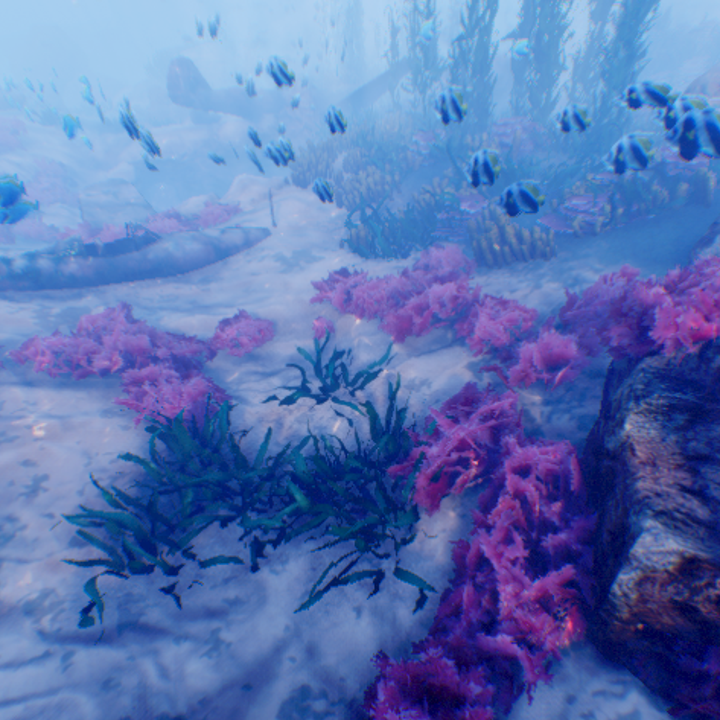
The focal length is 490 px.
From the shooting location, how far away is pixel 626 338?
5.21 metres

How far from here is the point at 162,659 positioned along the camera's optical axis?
4.38m

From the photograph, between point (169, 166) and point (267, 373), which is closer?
point (267, 373)

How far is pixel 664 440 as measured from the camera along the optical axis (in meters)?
4.10

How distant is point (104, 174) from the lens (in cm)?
2351

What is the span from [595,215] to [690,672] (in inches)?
329

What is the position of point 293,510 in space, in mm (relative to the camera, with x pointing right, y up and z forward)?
(-789, -1771, 5500)

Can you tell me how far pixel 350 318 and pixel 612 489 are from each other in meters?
5.96

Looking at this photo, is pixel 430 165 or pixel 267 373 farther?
pixel 430 165

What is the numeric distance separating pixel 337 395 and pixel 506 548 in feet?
12.0

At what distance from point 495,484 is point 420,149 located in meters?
12.0

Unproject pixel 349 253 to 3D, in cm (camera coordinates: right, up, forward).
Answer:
(-30, 259, 1250)

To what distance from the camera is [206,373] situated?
8.31 meters

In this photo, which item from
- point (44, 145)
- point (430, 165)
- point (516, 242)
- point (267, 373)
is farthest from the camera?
point (44, 145)

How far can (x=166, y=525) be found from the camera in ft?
17.9

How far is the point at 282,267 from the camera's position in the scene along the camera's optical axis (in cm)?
1190

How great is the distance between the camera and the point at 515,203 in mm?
6924

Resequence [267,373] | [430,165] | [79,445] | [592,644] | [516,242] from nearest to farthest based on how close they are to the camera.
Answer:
[592,644] → [79,445] → [267,373] → [516,242] → [430,165]

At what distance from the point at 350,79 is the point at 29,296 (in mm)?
26942

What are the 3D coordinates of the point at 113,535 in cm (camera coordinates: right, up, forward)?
(-294, -209, 550)

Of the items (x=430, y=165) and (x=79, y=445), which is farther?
(x=430, y=165)

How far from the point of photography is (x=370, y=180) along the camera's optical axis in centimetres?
1427

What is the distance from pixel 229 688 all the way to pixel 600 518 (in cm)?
370
